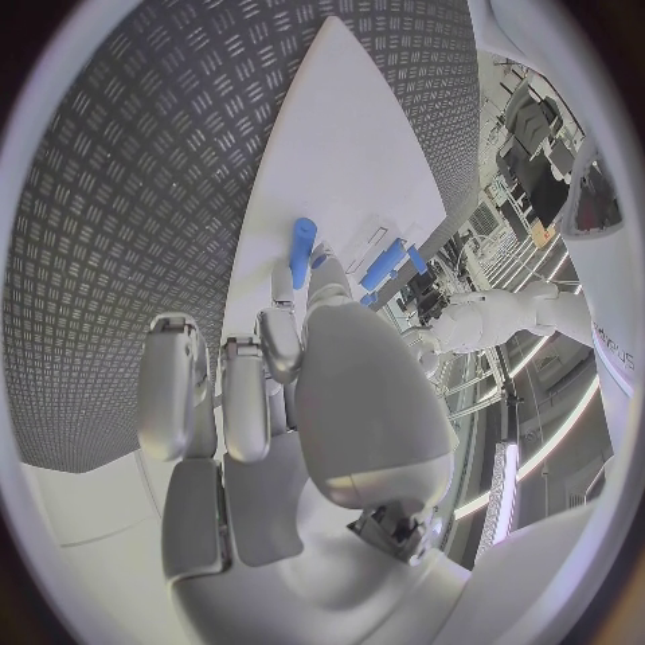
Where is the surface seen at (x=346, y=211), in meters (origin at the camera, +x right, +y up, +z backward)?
(0.022, 0.067, -0.127)

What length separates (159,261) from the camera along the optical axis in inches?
2.81

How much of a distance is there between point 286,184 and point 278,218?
1.8 centimetres

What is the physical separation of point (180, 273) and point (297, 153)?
0.271ft

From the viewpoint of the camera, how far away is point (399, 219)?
18.8 centimetres

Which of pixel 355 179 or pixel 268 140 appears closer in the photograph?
pixel 268 140

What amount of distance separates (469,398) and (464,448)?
0.557m

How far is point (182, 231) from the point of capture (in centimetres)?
7.0

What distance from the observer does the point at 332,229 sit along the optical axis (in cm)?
13.5

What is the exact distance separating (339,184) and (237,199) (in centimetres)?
6.3

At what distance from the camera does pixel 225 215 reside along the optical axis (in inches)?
3.16

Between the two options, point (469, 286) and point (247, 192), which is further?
point (469, 286)

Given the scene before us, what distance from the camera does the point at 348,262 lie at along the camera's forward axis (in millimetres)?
180

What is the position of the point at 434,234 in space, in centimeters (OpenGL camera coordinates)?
(27.9, 16.5, -35.5)

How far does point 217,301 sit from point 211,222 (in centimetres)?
6.1

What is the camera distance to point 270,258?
0.120 m

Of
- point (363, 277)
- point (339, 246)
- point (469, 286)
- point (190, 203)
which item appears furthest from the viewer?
point (469, 286)

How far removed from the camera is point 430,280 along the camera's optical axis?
1.482 metres

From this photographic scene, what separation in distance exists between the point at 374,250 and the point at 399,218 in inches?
2.05

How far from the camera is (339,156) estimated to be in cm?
8.5

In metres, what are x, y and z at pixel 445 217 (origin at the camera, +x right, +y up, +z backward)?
(0.268, 0.175, -0.296)

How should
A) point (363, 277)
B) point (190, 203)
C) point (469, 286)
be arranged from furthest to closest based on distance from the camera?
point (469, 286), point (363, 277), point (190, 203)

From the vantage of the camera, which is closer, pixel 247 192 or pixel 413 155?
pixel 247 192
